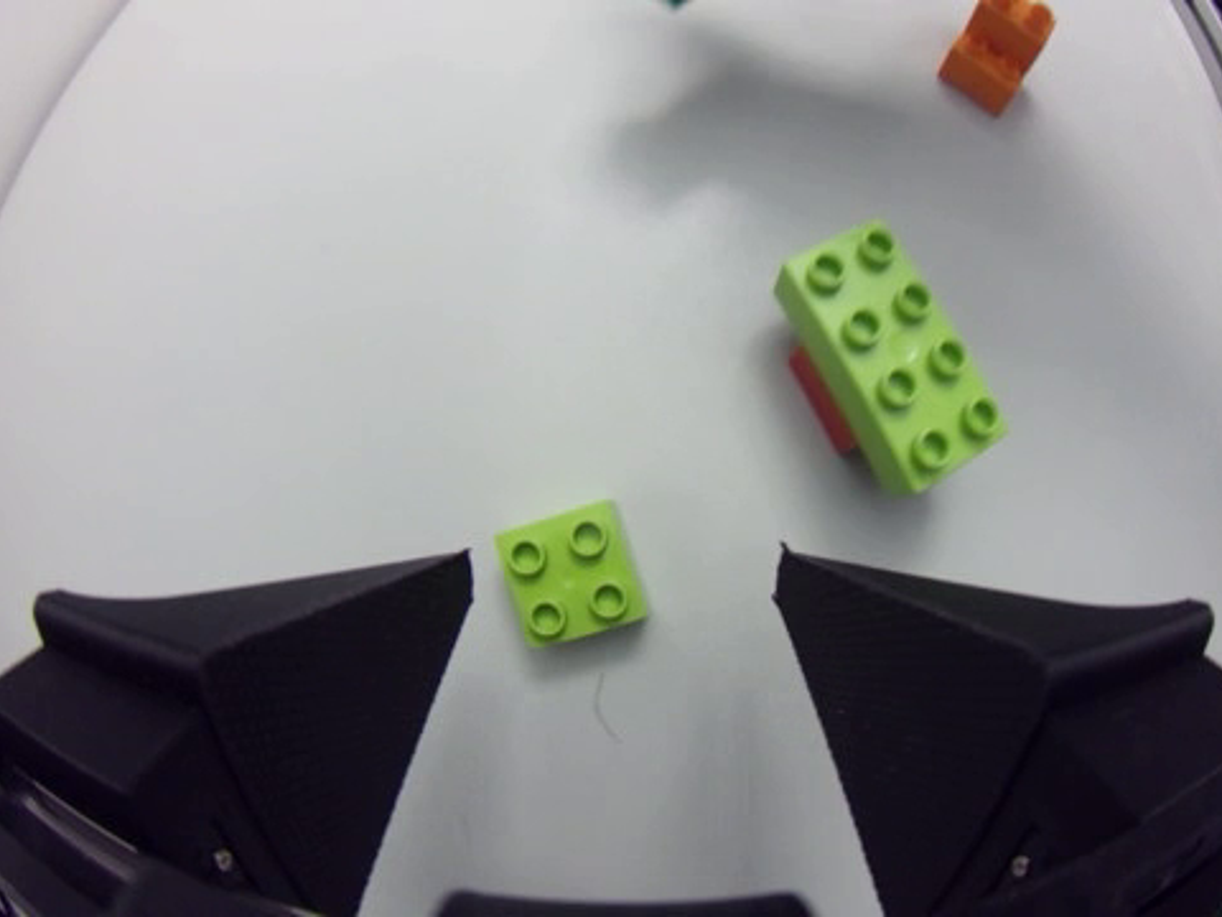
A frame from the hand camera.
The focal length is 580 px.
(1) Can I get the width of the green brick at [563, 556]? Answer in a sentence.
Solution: The green brick at [563, 556] measures 0.030 m across.
